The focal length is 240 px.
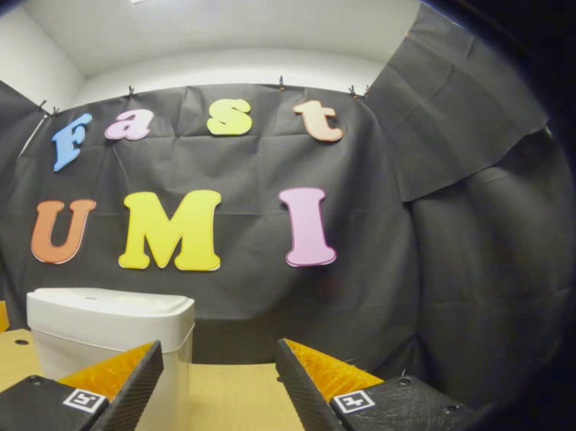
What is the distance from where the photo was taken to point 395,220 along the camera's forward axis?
82.8cm

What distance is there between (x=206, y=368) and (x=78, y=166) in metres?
1.04

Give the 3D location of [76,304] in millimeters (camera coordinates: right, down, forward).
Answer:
(-206, 99, 149)

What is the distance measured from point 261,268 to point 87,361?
592 millimetres

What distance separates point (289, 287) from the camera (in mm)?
699

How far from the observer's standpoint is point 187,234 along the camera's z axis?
0.72 metres

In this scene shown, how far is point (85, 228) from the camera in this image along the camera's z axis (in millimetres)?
632

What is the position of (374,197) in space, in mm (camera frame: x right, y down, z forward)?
(330, -82, 856)

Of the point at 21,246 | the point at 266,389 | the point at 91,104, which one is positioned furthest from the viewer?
the point at 91,104

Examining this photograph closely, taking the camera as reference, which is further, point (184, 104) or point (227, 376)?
point (184, 104)

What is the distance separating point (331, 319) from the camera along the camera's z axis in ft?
2.29

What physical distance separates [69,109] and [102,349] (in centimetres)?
151.3

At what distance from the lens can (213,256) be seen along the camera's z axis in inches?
27.98

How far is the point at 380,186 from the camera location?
86.8cm

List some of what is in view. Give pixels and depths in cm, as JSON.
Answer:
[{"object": "table", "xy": [227, 411], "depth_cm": 31.2}]

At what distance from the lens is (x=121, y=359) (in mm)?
84

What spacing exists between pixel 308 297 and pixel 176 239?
0.48m

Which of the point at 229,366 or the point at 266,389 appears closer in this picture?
the point at 266,389
